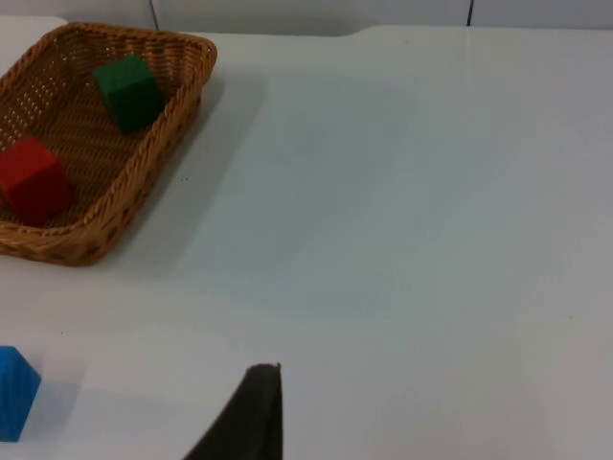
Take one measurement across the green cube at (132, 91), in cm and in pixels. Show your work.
Actual span ≈ 5.2 cm
Edges: (105, 104), (155, 82)
Span in the image = √((155 - 105)² + (104 - 82)²) = 55 px
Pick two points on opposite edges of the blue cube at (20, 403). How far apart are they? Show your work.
Actual span ≈ 5.8 cm
Edges: (20, 354), (20, 437)
Span in the image = 437 - 354 = 83 px
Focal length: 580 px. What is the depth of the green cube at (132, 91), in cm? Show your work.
Depth = focal length · actual span / span in the image = 580 · 5.2 / 55 = 54.8 cm
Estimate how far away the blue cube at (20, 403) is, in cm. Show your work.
Depth = focal length · actual span / span in the image = 580 · 5.8 / 83 = 40.5 cm
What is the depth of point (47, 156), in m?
0.496
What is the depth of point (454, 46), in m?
0.679
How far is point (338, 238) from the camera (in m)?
0.504
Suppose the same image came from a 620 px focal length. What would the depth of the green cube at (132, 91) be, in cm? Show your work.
Depth = focal length · actual span / span in the image = 620 · 5.2 / 55 = 58.6 cm
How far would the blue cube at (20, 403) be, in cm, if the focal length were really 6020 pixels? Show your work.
Depth = focal length · actual span / span in the image = 6020 · 5.8 / 83 = 420.7 cm
